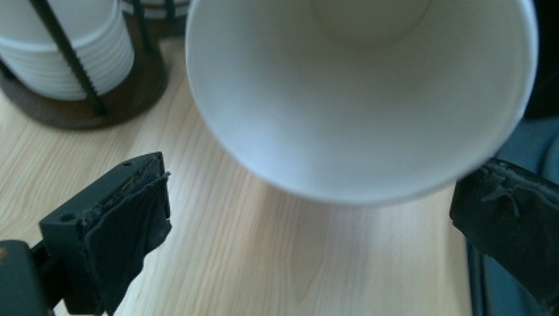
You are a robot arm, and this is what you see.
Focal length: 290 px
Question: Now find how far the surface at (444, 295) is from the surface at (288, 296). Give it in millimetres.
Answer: 117

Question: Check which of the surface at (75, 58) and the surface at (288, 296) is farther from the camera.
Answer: surface at (288, 296)

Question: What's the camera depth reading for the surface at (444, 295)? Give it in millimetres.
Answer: 206

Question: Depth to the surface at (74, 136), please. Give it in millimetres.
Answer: 197

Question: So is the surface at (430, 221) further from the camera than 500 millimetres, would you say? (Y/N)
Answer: N

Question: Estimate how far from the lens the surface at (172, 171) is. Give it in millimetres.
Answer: 202

